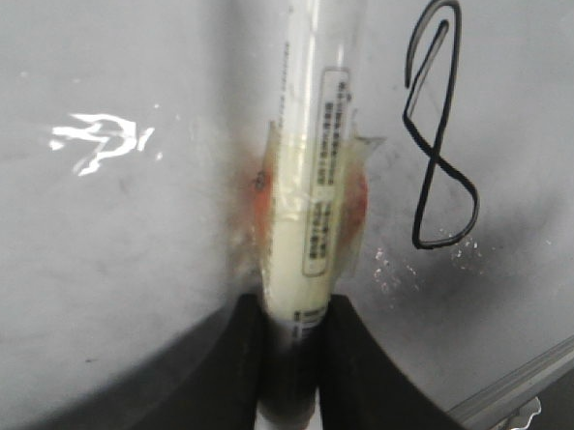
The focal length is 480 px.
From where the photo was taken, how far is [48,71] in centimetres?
8.8

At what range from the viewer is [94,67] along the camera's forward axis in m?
0.093

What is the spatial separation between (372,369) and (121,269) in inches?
2.28

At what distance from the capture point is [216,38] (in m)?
0.107

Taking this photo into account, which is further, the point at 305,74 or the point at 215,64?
the point at 215,64

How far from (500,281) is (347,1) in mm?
174

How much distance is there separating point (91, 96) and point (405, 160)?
0.333 ft

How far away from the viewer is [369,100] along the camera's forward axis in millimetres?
142

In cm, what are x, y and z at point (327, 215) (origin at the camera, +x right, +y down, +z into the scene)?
(0.8, 0.0, 9.4)

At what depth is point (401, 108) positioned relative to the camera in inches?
5.97

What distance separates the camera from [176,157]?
0.108 m

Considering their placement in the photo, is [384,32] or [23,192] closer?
[23,192]

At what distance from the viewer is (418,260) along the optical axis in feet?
0.580

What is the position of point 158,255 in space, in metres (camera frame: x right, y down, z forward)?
(-0.030, 0.009, 0.111)

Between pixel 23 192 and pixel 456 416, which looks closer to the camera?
pixel 23 192

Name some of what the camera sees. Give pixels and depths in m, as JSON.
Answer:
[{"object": "marker", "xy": [314, 176], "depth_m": 0.091}, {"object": "whiteboard", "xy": [111, 252], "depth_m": 0.104}]

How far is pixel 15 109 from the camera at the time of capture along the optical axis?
0.285 feet

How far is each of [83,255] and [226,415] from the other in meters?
0.050
